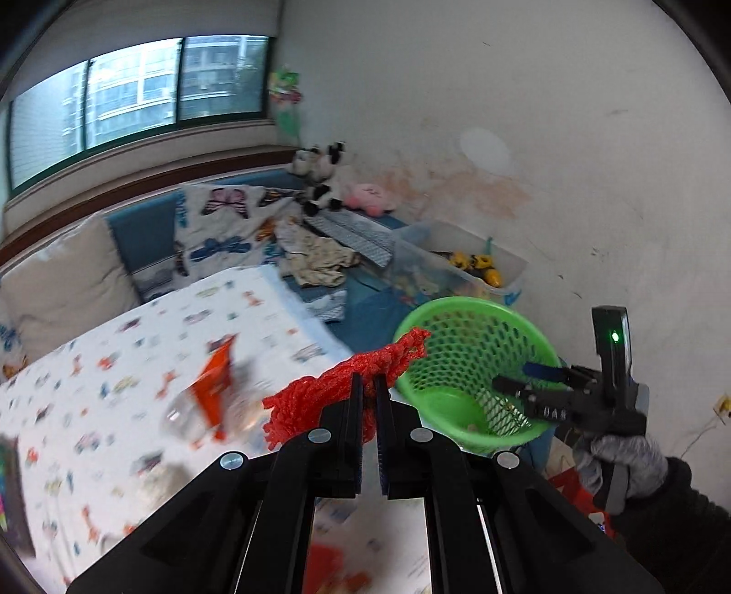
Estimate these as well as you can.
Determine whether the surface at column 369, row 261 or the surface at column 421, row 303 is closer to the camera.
surface at column 421, row 303
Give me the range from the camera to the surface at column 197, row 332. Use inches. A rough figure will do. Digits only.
16
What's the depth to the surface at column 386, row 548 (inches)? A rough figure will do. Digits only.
8
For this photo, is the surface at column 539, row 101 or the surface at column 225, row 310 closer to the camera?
surface at column 225, row 310
